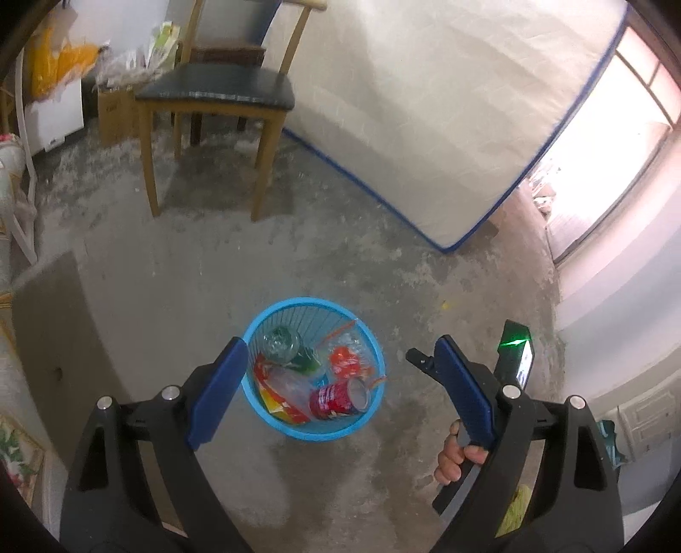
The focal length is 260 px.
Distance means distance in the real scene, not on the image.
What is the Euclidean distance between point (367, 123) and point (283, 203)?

49.5 cm

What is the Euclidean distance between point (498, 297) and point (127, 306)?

143.3 cm

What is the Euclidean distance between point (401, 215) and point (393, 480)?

100.6 cm

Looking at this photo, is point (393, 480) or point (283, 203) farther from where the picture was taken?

Point (283, 203)

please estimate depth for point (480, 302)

101.6 cm

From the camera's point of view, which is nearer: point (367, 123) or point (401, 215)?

Point (367, 123)

